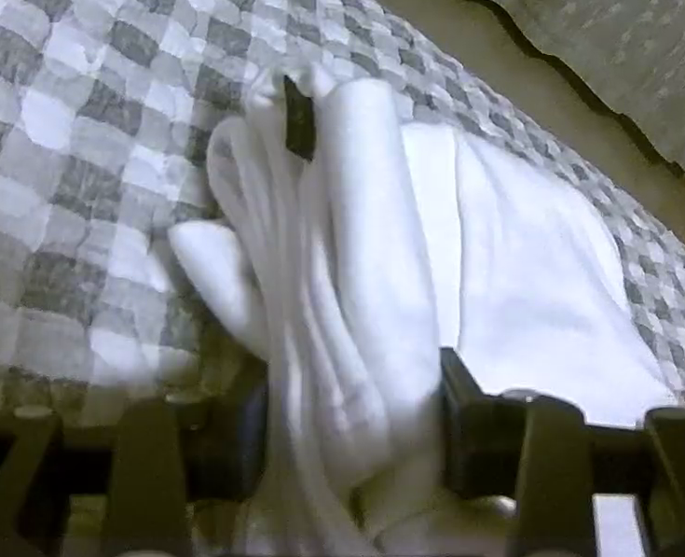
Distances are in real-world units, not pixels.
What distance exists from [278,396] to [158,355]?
4.1cm

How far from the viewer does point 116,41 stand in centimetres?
19.6

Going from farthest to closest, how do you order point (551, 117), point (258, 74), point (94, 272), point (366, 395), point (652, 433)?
point (551, 117)
point (258, 74)
point (94, 272)
point (366, 395)
point (652, 433)

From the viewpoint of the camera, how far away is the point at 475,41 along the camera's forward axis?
5.324 feet

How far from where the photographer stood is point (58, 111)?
0.168 metres

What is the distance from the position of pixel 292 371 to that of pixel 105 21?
132 mm

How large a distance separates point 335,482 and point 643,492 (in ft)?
0.173

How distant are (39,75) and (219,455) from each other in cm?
12.2

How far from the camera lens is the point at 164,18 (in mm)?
218

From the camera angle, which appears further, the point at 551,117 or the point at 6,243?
the point at 551,117

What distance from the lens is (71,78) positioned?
17.7 centimetres

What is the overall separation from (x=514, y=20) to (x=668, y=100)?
564 millimetres

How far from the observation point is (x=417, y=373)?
0.404 feet

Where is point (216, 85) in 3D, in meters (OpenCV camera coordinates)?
(-0.042, -0.063, 0.221)

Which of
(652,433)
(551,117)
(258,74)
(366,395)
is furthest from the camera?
(551,117)

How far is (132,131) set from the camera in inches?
7.28

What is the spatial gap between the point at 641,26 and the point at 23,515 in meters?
2.023

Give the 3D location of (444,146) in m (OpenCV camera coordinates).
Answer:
(0.029, -0.037, 0.194)

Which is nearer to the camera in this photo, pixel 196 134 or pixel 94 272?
pixel 94 272

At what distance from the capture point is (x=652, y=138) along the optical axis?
78.97 inches

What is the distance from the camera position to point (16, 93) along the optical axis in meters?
0.159

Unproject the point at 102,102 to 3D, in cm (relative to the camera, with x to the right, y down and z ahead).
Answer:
(-6.7, -4.8, 18.1)

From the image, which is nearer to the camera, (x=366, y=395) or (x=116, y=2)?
(x=366, y=395)
